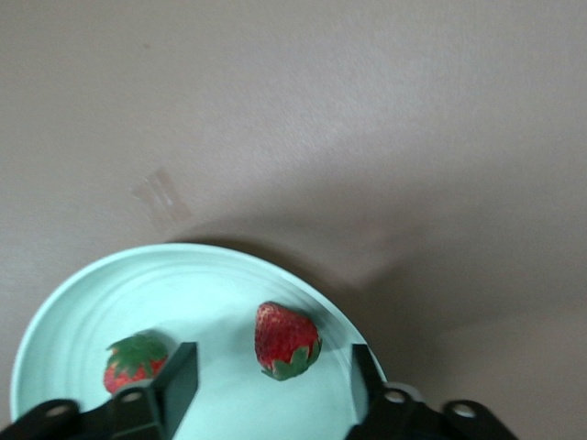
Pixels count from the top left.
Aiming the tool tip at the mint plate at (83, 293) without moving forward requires 0.098 meters to the left and 0.025 meters up.
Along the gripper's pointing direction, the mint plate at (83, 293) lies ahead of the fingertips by 0.018 meters.
